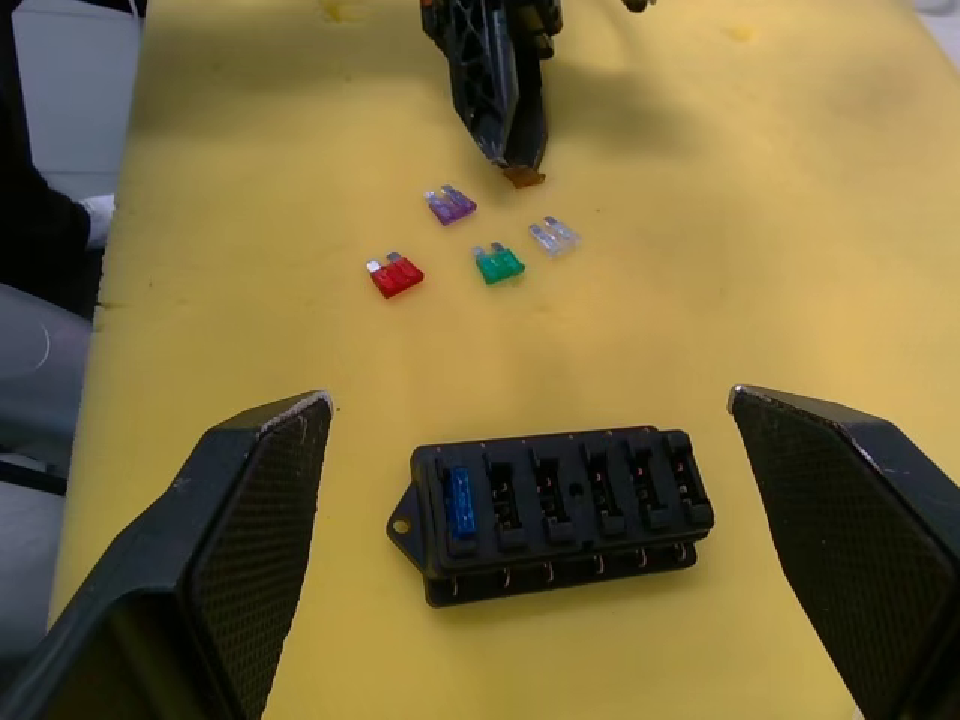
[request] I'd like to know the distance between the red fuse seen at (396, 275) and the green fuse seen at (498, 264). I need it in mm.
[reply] Around 44 millimeters.
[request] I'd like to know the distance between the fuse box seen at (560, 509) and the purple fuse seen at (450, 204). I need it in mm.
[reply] Around 146 millimeters.
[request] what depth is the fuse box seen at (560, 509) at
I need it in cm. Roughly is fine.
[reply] Around 18 centimeters.
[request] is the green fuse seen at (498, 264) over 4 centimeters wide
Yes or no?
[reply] No.
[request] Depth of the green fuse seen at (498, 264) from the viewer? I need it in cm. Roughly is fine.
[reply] Around 25 centimeters.
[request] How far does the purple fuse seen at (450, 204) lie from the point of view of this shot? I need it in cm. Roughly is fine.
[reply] Around 26 centimeters.
